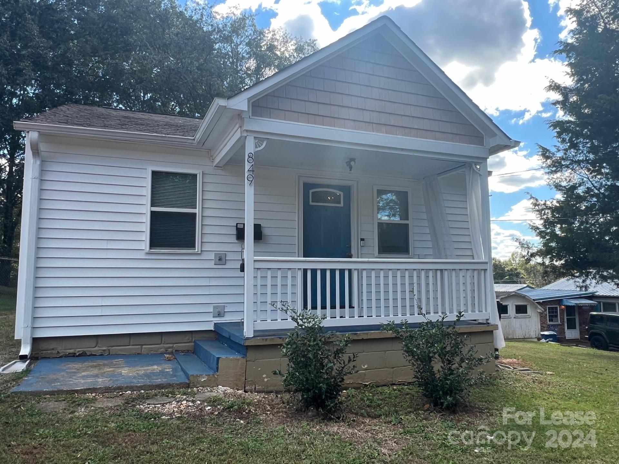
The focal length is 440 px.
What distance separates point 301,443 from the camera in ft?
10.5

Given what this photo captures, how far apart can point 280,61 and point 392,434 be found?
20.0m

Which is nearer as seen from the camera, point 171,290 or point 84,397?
point 84,397

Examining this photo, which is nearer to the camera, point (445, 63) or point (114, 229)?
point (114, 229)

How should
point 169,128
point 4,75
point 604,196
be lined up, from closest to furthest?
point 169,128
point 4,75
point 604,196

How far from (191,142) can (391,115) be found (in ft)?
8.94

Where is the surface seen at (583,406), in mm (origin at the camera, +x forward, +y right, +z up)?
(4352, 2720, -1739)

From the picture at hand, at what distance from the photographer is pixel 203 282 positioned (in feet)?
19.8

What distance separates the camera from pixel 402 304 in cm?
703

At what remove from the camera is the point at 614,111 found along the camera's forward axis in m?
14.5

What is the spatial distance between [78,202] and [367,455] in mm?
4651

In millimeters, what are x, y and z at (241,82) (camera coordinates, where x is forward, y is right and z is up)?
(18703, -2900, 6413)

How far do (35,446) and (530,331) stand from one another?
26.8 meters

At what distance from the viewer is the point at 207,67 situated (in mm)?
16656

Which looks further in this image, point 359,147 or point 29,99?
point 29,99

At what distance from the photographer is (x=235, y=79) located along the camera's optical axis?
17.9 meters

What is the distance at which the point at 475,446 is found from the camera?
3285 mm

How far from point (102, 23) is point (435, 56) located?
13.0m

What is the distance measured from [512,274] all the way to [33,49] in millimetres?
56301

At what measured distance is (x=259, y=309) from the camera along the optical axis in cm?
477

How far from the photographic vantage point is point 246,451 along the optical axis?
304 cm

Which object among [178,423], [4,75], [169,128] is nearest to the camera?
[178,423]

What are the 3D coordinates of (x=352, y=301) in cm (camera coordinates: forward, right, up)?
(673, 67, -107)
